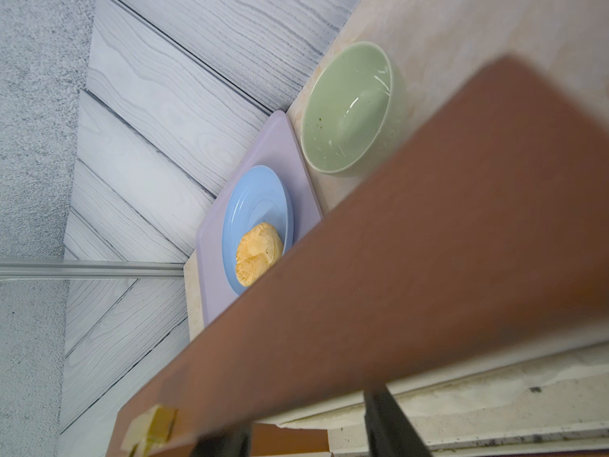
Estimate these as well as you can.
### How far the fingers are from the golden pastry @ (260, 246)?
28.4cm.

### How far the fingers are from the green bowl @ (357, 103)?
27.0cm.

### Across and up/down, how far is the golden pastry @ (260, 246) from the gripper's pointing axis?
Left 6.5cm / down 9.8cm.

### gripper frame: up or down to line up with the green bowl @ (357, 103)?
Up.

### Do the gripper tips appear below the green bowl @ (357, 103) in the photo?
Yes.

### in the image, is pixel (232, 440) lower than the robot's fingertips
Yes.

